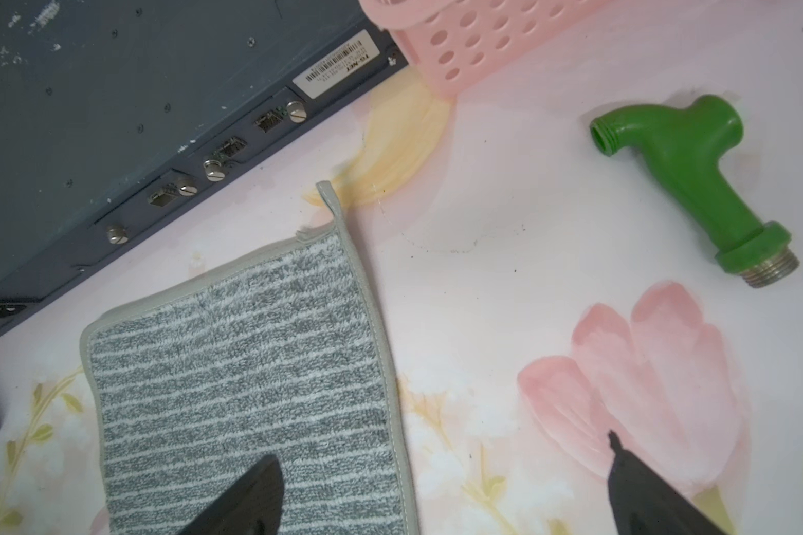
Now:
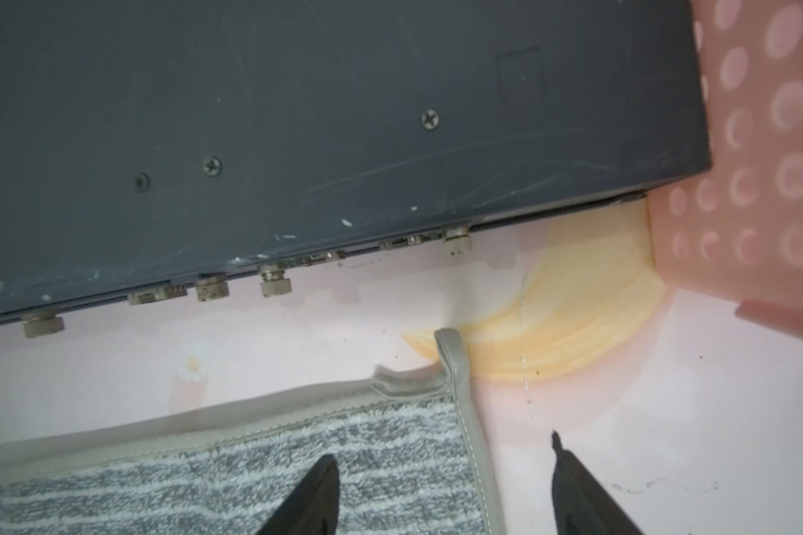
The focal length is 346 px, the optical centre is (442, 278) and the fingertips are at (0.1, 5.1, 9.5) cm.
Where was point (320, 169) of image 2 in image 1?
[209, 88]
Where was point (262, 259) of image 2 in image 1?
[194, 144]
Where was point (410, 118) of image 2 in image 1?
[240, 45]
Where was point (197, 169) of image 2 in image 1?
[160, 112]
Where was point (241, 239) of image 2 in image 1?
[181, 136]
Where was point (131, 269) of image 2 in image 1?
[140, 170]
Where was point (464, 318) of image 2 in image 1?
[334, 174]
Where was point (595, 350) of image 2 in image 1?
[416, 163]
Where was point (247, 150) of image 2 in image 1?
[179, 94]
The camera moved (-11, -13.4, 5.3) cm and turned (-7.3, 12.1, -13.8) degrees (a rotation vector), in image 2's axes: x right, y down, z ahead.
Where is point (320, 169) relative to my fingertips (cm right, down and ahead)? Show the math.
In image 1: (209, 88)
Lens distortion: small
Without the rotation = (209, 88) rotated by (7.3, -12.1, 13.8) degrees = (128, -97)
Disparity in y = -97 - 169 = -266 px
Pixels from centre = -97 - 278 = -375 px
Depth = (focal length * move down - pixels from centre * move ahead) / disparity = (346 * (-13.4) - (-375) * 5.3) / (-266) = (-4636.4 - (-1987.5)) / (-266) = -2648.9 / (-266) = 10.0 cm
Right of the camera: about -3.5 cm
Down from the camera: about -2.9 cm
From the fingertips = (right, down, depth) - fingertips = (-3.5, -2.9, 10.0) - (0.1, 5.1, 9.5) = (-3.6, -8.0, 0.5) cm
If I closed now, would that point be between the fingertips? no
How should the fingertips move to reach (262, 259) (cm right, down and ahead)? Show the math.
In image 1: (194, 144)
Lens distortion: small
Without the rotation = (194, 144) rotated by (7.3, -12.1, 13.8) degrees = (94, -28)
Disparity in y = -28 - 259 = -287 px
Pixels from centre = -28 - 278 = -306 px
Depth = (focal length * move down - pixels from centre * move ahead) / disparity = (346 * (-13.4) - (-306) * 5.3) / (-287) = (-4636.4 - (-1621.8)) / (-287) = -3014.6 / (-287) = 10.5 cm
Right of the camera = (x - centre x) * depth / focal length = (262 - 442) * 10.5 / 346 = -5.5 cm
Down from the camera = (y - centre y) * depth / focal length = (259 - 278) * 10.5 / 346 = -0.6 cm
From the fingertips = (right, down, depth) - fingertips = (-5.5, -0.6, 10.5) - (0.1, 5.1, 9.5) = (-5.6, -5.7, 1.0) cm
If I closed now, would that point be between the fingertips? no
